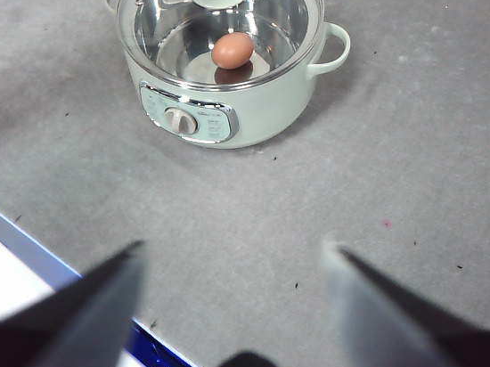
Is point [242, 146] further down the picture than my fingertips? No
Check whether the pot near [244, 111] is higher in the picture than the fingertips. Yes
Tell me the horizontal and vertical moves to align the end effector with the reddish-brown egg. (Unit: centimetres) Left: 1.1 cm, then up: 3.3 cm
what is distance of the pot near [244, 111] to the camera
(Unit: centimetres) About 44.5 cm
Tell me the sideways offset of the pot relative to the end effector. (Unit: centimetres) Right: 0.3 cm
